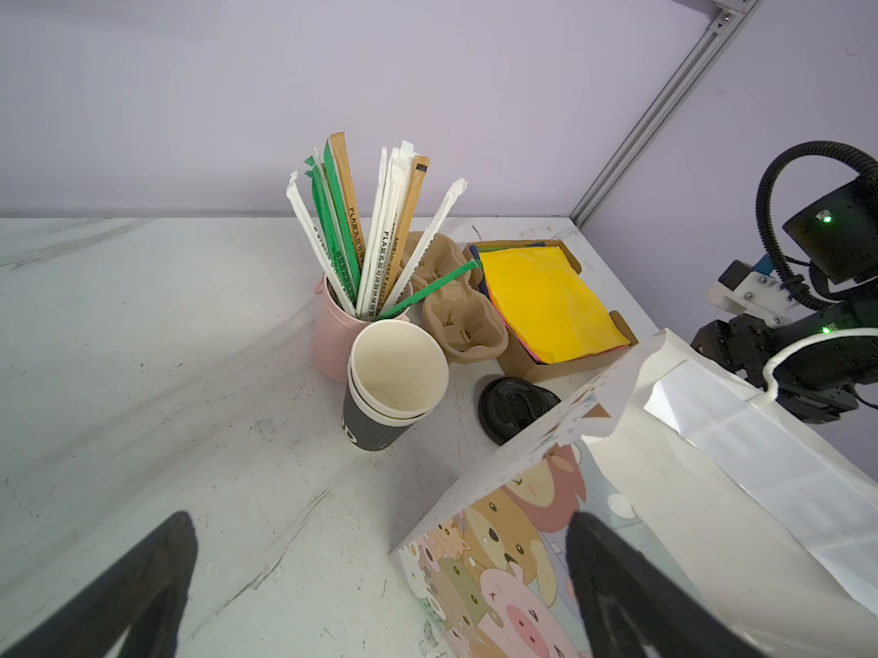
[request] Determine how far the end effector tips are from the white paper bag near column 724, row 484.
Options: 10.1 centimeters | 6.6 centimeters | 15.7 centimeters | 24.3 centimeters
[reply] 24.3 centimeters
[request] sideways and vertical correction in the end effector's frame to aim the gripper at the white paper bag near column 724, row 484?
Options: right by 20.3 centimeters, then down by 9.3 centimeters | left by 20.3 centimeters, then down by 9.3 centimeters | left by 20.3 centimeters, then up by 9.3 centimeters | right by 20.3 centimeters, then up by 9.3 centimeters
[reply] right by 20.3 centimeters, then down by 9.3 centimeters
